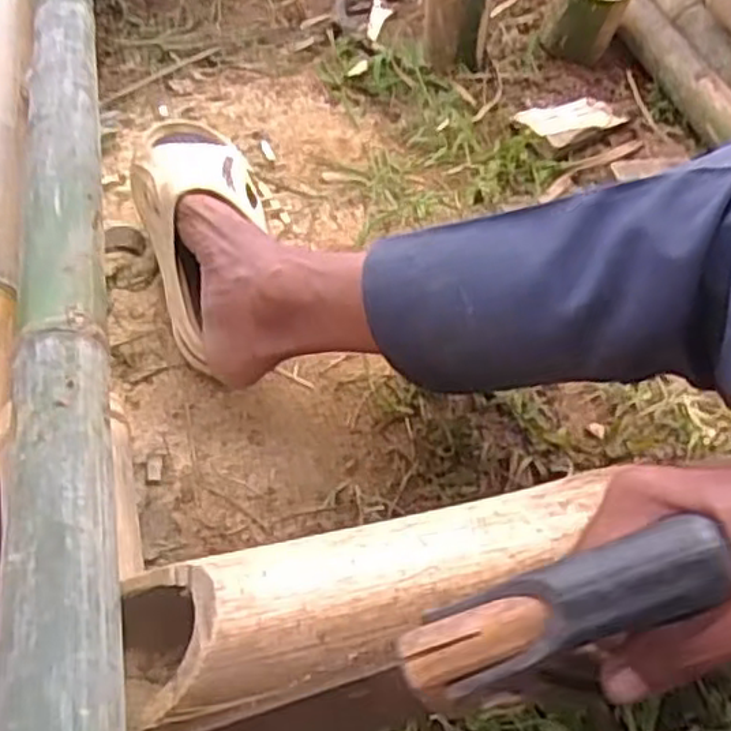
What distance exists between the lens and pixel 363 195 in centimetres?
87.3

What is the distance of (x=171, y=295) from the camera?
2.338 feet

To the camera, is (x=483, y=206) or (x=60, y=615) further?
(x=483, y=206)

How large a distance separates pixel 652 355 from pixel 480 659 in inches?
12.16

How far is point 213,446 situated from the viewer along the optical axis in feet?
2.23

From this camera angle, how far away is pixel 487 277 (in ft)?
1.86

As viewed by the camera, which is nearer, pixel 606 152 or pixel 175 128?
pixel 175 128

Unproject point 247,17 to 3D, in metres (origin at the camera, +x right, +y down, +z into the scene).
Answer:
(-0.155, -0.457, 1.075)

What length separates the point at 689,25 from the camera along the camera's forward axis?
1000 mm

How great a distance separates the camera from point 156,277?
30.47 inches

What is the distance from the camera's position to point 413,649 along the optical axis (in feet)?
1.05

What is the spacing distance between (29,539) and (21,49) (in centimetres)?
59.3

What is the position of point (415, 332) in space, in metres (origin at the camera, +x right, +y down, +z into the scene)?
(0.035, -0.025, 0.602)

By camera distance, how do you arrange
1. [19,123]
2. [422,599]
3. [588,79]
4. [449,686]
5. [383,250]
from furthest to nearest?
[588,79], [19,123], [383,250], [422,599], [449,686]

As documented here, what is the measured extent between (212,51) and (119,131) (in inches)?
7.45

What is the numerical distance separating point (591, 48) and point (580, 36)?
0.02 m

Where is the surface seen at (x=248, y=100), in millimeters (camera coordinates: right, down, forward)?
(-136, -309, 960)

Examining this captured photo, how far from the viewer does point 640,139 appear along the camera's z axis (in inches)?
37.21

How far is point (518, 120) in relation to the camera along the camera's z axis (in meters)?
0.91

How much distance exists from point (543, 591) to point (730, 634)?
6.4 cm

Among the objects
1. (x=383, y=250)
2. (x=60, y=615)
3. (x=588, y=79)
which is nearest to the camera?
(x=60, y=615)

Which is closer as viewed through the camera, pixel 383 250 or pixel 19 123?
pixel 383 250

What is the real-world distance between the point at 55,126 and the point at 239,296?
19.9 centimetres
